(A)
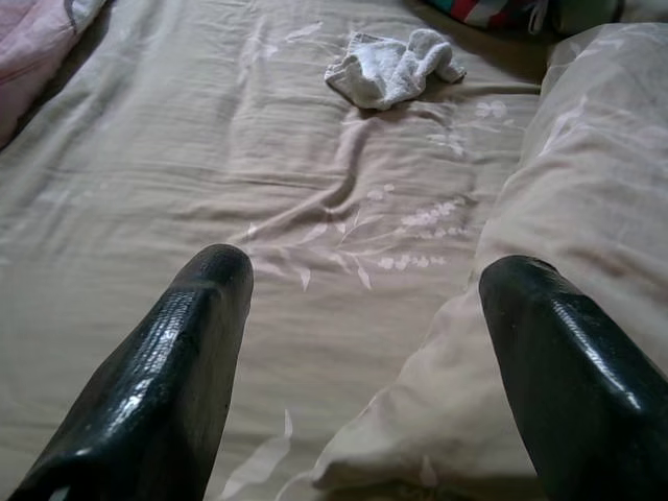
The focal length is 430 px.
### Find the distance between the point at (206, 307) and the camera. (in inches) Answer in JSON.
{"answer_in": 2.8}

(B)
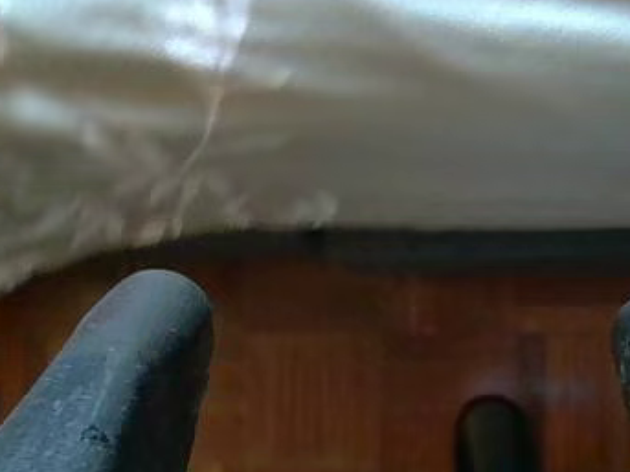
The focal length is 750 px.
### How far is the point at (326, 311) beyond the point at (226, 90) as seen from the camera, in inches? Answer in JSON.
{"answer_in": 15.8}

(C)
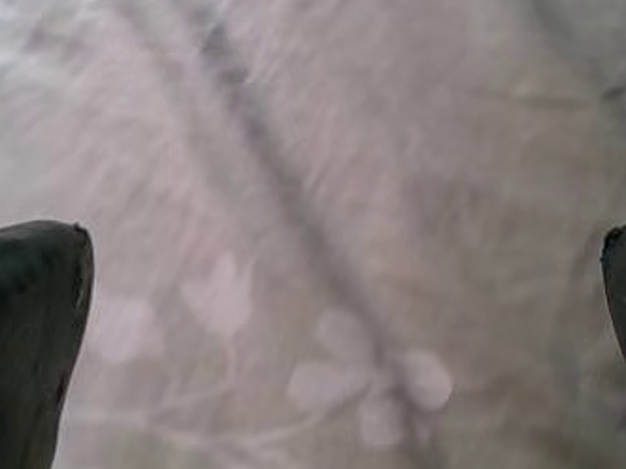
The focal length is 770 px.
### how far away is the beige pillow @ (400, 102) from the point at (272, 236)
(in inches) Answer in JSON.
{"answer_in": 2.6}

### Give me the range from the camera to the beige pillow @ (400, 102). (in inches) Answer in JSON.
{"answer_in": 9.7}

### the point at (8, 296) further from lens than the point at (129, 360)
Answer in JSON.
{"answer": false}

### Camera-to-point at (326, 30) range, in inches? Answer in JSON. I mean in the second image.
{"answer_in": 10.7}

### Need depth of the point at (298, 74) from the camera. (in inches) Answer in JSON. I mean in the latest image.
{"answer_in": 10.3}

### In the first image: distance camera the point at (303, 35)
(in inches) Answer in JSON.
{"answer_in": 24.5}

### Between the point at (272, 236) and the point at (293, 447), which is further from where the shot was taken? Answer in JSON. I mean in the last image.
{"answer": "point at (272, 236)"}

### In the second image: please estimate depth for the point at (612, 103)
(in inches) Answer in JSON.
{"answer_in": 10.9}

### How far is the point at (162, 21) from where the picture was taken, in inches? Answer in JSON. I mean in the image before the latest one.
{"answer_in": 11.1}

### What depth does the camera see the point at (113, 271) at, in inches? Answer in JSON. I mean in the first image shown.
{"answer_in": 14.9}

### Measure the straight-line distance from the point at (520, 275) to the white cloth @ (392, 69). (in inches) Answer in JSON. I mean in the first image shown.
{"answer_in": 21.2}

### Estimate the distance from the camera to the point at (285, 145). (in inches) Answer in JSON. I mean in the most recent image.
{"answer_in": 9.5}

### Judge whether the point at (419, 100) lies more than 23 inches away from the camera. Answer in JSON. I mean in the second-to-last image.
{"answer": false}

